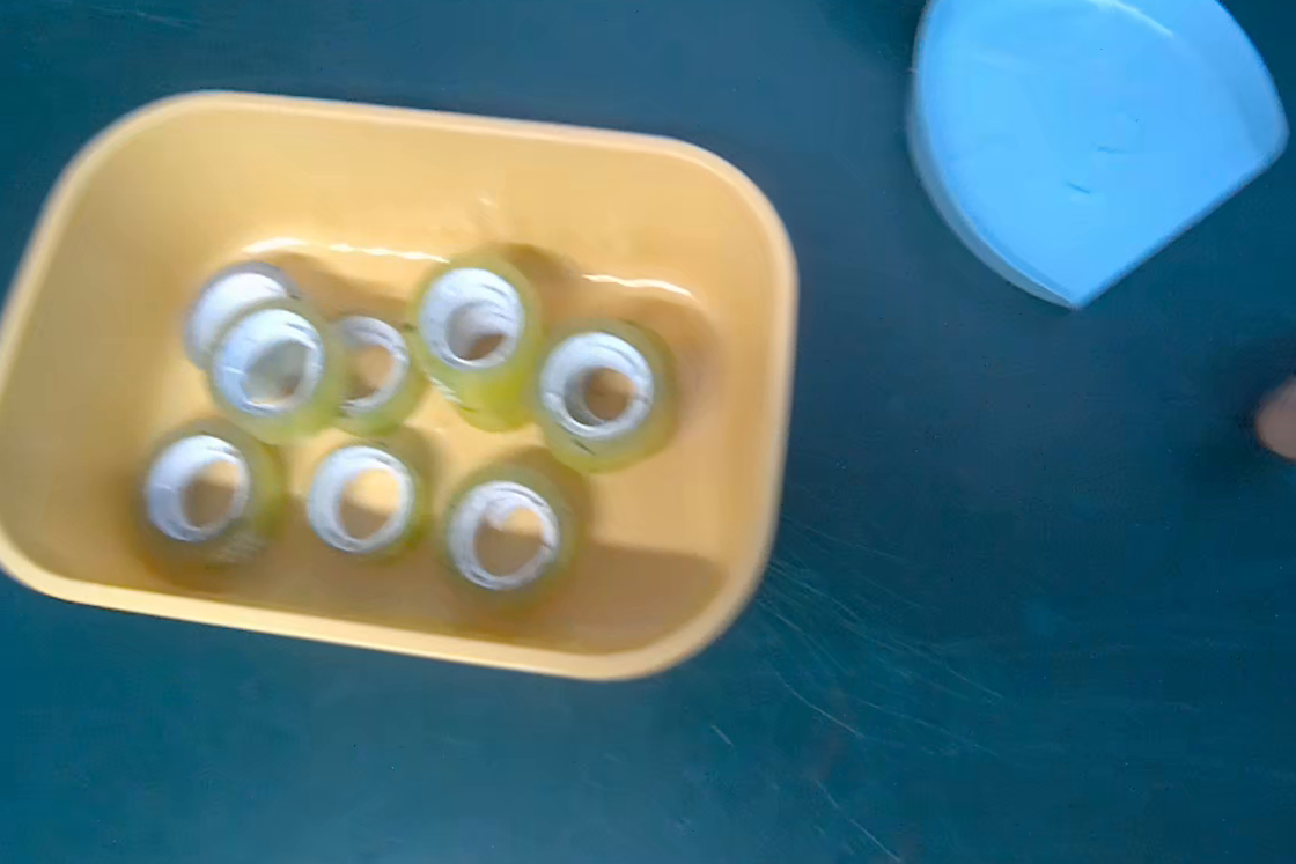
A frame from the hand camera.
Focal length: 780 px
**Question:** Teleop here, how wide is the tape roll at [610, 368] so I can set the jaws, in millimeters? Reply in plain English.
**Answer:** The tape roll at [610, 368] has a width of 52 mm.

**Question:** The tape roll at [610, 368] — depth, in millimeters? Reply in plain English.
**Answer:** From the viewpoint of this photo, the tape roll at [610, 368] is 290 mm away.

